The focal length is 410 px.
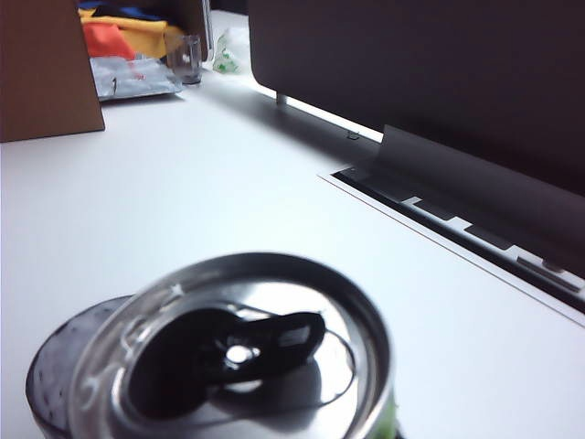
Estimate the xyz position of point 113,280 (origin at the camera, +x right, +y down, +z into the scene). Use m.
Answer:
(-0.163, 0.055, 0.370)

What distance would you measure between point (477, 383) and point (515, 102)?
30.6 centimetres

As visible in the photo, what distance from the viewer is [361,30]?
0.584 meters

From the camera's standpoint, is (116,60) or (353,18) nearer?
(353,18)

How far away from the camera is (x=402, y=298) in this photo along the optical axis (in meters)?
0.357

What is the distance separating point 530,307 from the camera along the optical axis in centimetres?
35.0

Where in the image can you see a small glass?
(187, 56)

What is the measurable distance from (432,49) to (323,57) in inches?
8.28

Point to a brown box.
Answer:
(41,73)

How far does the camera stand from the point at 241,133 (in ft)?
2.271

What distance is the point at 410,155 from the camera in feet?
1.795

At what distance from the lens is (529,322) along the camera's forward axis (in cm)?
33.6

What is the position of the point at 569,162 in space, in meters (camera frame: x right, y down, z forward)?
(0.276, -0.057, 0.423)

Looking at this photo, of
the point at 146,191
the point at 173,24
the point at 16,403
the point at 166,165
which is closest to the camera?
the point at 16,403

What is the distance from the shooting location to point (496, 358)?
1.000 feet

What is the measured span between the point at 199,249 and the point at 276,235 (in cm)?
7.9

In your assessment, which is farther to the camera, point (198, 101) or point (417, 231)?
point (198, 101)

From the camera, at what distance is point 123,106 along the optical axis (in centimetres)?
80.0

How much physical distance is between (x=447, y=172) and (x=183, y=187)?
0.327 meters
